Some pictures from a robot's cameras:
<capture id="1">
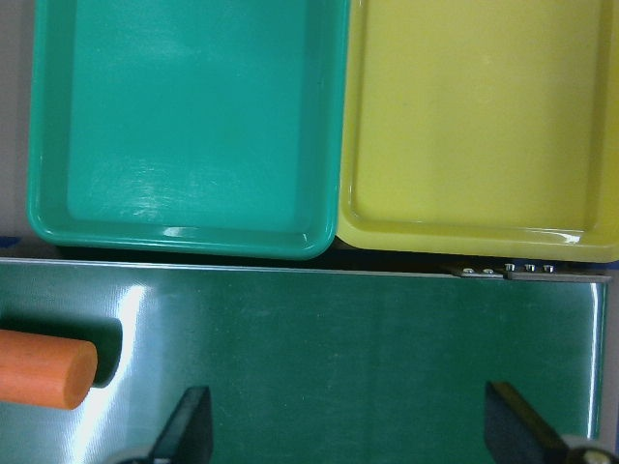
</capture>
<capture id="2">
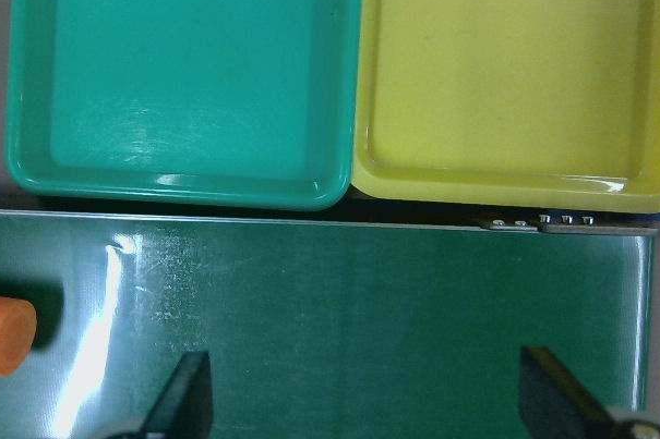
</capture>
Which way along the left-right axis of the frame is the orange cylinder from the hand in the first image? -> Left
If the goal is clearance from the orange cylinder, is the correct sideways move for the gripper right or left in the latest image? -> Right
